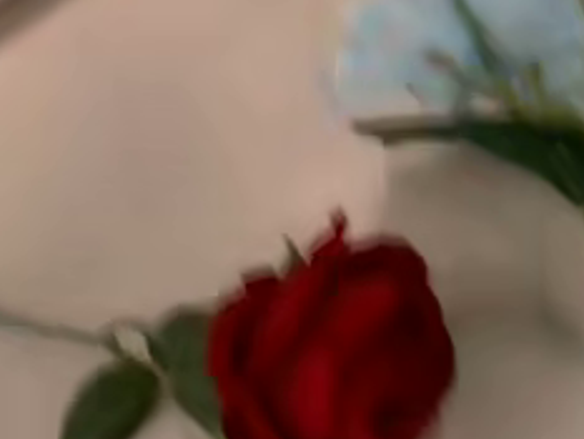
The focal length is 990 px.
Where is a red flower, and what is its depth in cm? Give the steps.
Position in the image: (342, 352)
Edges: (215, 380), (443, 320)
Span in the image = sqrt((443 - 215)**2 + (380 - 320)**2) = 236 px
Real span ~ 7.5 cm
Distance = focal length * real span / span in the image = 990 * 7.5 / 236 = 31.5 cm
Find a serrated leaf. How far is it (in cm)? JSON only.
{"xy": [104, 412], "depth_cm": 40.6}
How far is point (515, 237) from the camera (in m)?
0.349
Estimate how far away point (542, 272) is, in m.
0.336
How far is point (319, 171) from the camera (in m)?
0.415
